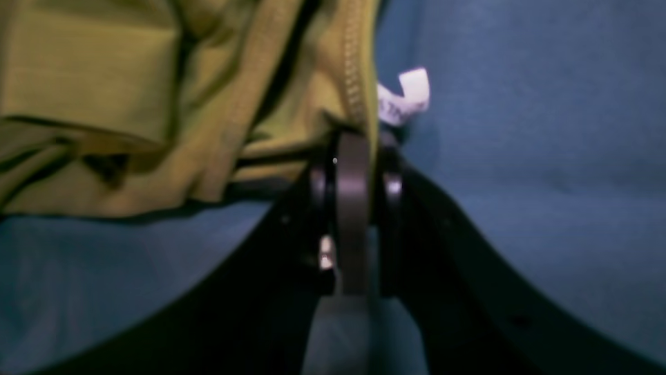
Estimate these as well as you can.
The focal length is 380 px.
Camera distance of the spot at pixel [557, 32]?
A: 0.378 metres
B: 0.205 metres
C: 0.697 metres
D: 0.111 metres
D
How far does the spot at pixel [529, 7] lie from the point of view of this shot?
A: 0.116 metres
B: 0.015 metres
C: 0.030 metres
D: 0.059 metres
A
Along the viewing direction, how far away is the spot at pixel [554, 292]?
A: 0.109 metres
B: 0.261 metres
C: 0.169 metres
A
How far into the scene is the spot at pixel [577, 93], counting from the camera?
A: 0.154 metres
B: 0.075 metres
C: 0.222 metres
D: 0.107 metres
D
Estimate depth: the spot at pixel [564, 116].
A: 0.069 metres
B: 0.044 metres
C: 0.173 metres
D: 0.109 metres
D
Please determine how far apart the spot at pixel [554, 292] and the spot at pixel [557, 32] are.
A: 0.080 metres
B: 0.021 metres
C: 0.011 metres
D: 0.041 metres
A
